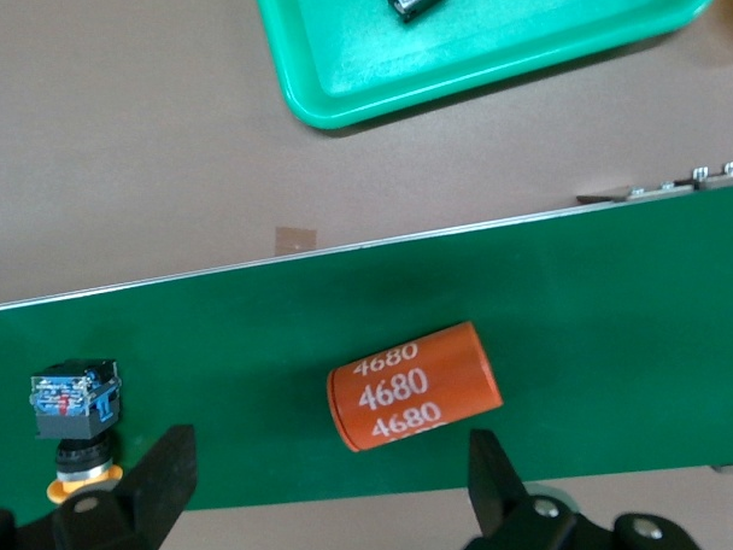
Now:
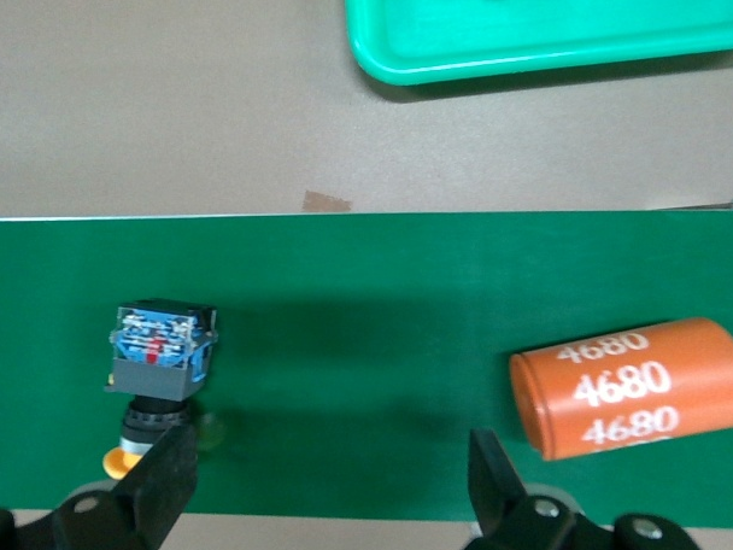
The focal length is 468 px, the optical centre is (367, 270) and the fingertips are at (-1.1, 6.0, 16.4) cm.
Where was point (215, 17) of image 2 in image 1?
[171, 91]
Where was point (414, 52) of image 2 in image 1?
[344, 91]
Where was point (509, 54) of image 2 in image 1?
[424, 83]
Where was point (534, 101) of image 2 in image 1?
[461, 115]
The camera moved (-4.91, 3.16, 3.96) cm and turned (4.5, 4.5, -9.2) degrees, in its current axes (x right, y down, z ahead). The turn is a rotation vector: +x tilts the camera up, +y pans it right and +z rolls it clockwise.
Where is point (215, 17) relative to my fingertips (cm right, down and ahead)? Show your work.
Match in image 1: (171, 91)
Lens distortion: small
Corrected for the turn = (171, 91) rotated by (-4.5, -4.5, 9.2) degrees = (162, 95)
Shift in y = 95 − 17 = 78 px
Pixels from centre = 95 − 270 = -175 px
Depth = (focal length × move down − pixels from centre × move ahead) / shift = (468 × 3.16 − (-175) × 3.96) / 78 = (1478.88 − (-693)) / 78 = 2171.88 / 78 = 27.8 cm
Right of the camera ≈ -9.1 cm
Down from the camera ≈ -15.2 cm
Offset = (right, down, depth) − fingertips = (-9.1, -15.2, 27.8) − (-1.1, 6.0, 16.4) = (-8.0, -21.2, 11.4) cm
Between the fingers? no
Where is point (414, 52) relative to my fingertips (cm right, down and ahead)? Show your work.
Match in image 1: (344, 91)
Lens distortion: small
Corrected for the turn = (344, 91) rotated by (-4.5, -4.5, 9.2) degrees = (334, 127)
Shift in x = 334 − 414 = -80 px
Pixels from centre = 334 − 367 = -33 px
Depth = (focal length × move right − pixels from centre × move ahead) / shift = (468 × (-4.91) − (-33) × 3.96) / (-80) = (-2297.88 − (-130.68)) / (-80) = -2167.2 / (-80) = 27.1 cm
Right of the camera = (x − centre x) × depth / focal length = (414 − 367) × 27.1 / 468 = 2.7 cm
Down from the camera = (y − centre y) × depth / focal length = (52 − 270) × 27.1 / 468 = -12.6 cm
Offset = (right, down, depth) − fingertips = (2.7, -12.6, 27.1) − (-1.1, 6.0, 16.4) = (3.8, -18.6, 10.7) cm
Between the fingers? no
